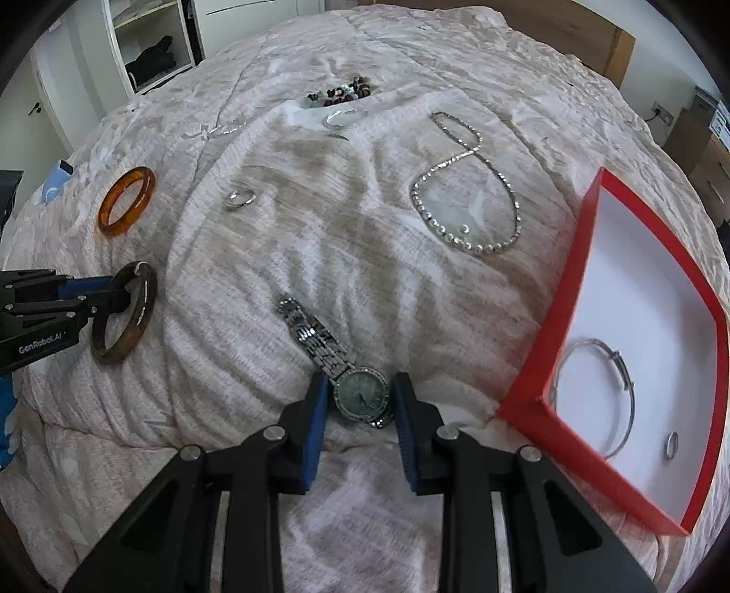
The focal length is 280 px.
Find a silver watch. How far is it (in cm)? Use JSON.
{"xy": [361, 387], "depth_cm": 10.6}
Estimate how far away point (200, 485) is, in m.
0.05
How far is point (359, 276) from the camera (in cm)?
12.9
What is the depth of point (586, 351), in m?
0.12
